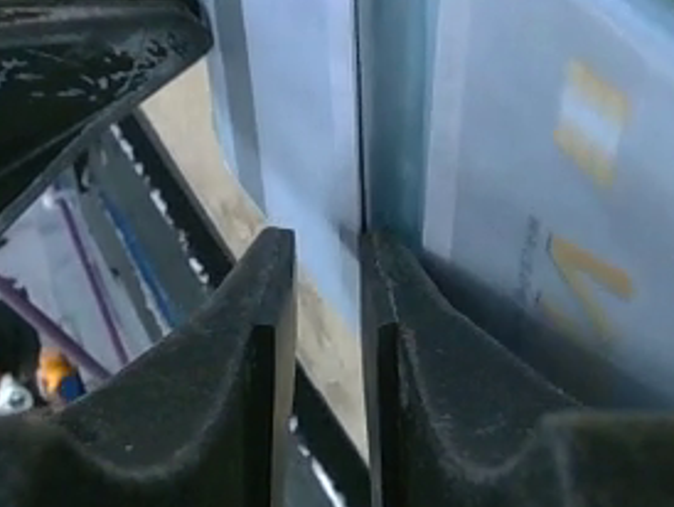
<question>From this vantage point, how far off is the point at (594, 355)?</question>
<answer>11 cm.</answer>
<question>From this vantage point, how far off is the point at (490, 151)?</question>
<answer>11 cm.</answer>
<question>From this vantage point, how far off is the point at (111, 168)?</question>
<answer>40 cm.</answer>
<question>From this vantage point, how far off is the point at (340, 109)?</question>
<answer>14 cm.</answer>
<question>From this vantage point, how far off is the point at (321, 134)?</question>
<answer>15 cm.</answer>
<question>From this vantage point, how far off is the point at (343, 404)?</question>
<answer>23 cm.</answer>
